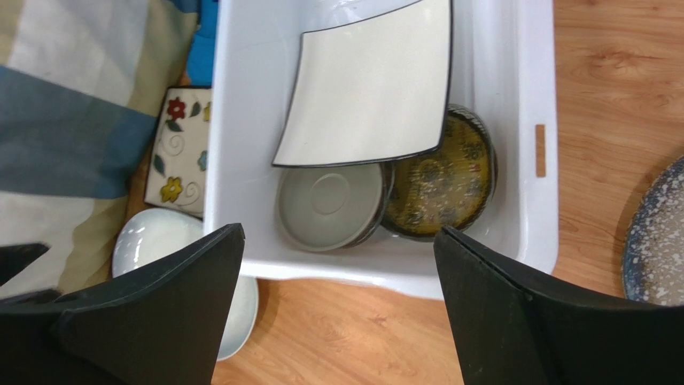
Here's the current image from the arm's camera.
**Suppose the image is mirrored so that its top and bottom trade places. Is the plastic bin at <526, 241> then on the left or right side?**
right

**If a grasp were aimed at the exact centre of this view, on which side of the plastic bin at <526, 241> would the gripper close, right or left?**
left

